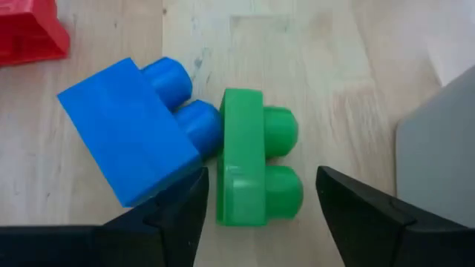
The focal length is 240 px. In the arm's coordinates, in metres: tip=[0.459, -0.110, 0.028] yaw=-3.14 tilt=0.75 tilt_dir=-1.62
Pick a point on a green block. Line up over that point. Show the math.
Green block: pixel (252, 167)
Where the gripper would land: (261, 175)
Offset right in the image ≈ -0.005 m
Offset up in the image ≈ 0.002 m
Image right, in the arm's axes = (cos(yaw), sin(yaw)) = (cos(-3.14), sin(-3.14)) = (-1.000, -0.002)
Image up, in the arm's axes = (-sin(yaw), cos(yaw)) = (0.002, -1.000)
Move = offset right * image right + offset up * image up = -0.005 * (-1.000, -0.002) + 0.002 * (0.002, -1.000) = (0.005, -0.002) m
Target = tip + move = (0.459, -0.110) + (0.005, -0.002) = (0.464, -0.112) m
Length of the move = sqrt(0.005^2 + (-0.002)^2) = 0.005 m
Lined up before moving (within 0.02 m)? 0.005 < 0.02, so yes
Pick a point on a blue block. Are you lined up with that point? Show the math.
Blue block: pixel (130, 133)
Where the gripper would land: (261, 175)
Offset right in the image ≈ -0.059 m
Offset up in the image ≈ 0.015 m
Image right, in the arm's axes = (cos(yaw), sin(yaw)) = (cos(-3.14), sin(-3.14)) = (-1.000, -0.002)
Image up, in the arm's axes = (-sin(yaw), cos(yaw)) = (0.002, -1.000)
Move = offset right * image right + offset up * image up = -0.059 * (-1.000, -0.002) + 0.015 * (0.002, -1.000) = (0.059, -0.015) m
Target = tip + move = (0.459, -0.110) + (0.059, -0.015) = (0.518, -0.125) m
Length of the move = sqrt(0.059^2 + (-0.015)^2) = 0.061 m
Lined up (within 0.02 m)? 0.061 >= 0.02, so no
